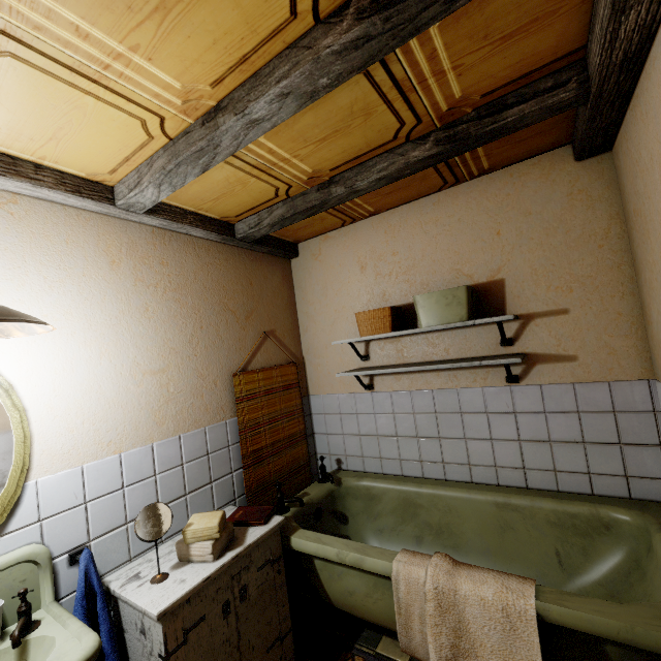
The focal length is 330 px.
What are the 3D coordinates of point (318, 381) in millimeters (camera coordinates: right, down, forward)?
(-112, 481, 3109)

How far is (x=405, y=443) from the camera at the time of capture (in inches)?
105

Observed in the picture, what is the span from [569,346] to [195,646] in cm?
255

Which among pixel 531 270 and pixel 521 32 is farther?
pixel 531 270

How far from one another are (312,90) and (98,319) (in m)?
1.55

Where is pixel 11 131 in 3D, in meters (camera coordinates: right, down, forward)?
(-1.31, -0.82, 1.36)

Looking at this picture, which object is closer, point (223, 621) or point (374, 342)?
point (223, 621)

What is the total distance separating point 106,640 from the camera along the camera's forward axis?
4.87 feet

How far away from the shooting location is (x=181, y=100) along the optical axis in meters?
1.31

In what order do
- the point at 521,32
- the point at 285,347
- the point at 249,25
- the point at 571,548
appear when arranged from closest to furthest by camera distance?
the point at 249,25 → the point at 521,32 → the point at 571,548 → the point at 285,347

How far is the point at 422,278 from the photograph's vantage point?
2549 millimetres

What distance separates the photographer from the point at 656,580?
155cm

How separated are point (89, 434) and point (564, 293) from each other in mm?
2816

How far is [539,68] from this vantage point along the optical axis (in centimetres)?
140

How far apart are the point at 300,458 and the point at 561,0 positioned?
3.05 m

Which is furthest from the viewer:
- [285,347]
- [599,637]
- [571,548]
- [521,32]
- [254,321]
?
[285,347]

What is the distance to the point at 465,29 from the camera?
117 cm

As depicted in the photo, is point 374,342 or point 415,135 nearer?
point 415,135

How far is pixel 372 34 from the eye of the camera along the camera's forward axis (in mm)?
1020

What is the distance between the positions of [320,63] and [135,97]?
2.41 feet

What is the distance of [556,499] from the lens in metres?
2.02

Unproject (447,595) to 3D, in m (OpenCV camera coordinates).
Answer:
(0.51, 1.16, 1.44)

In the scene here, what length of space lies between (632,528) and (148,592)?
2.47 meters
